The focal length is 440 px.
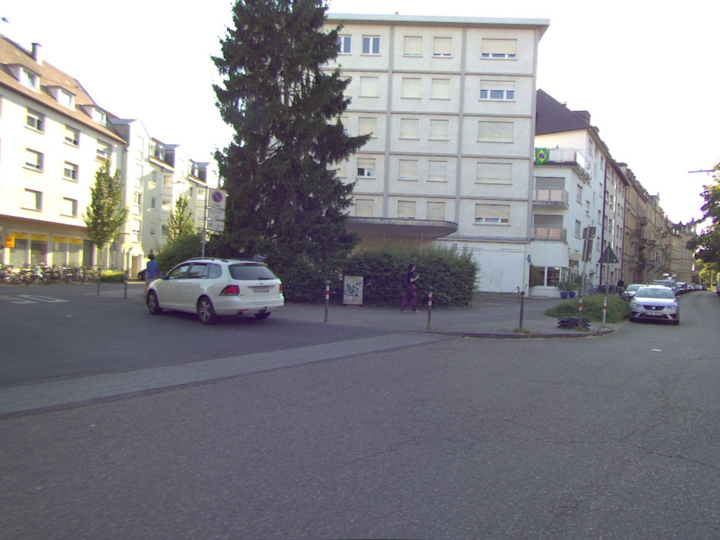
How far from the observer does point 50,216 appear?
35146 millimetres

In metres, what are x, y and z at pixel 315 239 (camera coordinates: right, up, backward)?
(-1.64, 1.09, -16.66)

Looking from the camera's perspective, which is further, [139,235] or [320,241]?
[139,235]

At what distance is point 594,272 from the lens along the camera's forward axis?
46.9m

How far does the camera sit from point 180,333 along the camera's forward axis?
8.69 metres

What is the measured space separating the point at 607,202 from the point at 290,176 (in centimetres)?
4904

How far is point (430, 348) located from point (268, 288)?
14.0 feet

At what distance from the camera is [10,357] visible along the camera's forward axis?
6431 mm

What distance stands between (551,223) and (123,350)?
34.8m

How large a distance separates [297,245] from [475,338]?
8711mm

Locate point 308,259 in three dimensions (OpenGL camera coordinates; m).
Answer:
(-1.90, 0.38, -16.73)

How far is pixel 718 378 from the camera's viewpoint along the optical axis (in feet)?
20.7

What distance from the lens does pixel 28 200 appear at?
109 feet

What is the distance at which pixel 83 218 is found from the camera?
3291 cm

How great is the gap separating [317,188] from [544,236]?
2315cm

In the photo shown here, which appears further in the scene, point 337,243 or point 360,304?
point 337,243

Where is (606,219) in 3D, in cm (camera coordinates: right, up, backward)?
(3026, 594, -5314)

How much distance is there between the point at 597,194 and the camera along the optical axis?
1833 inches

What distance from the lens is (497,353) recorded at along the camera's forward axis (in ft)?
26.3

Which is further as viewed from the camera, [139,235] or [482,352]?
[139,235]

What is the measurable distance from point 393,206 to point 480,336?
76.4ft

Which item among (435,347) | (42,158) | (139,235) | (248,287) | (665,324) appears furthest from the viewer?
(139,235)

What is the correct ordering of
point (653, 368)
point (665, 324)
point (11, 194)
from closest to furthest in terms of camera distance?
point (653, 368) → point (665, 324) → point (11, 194)
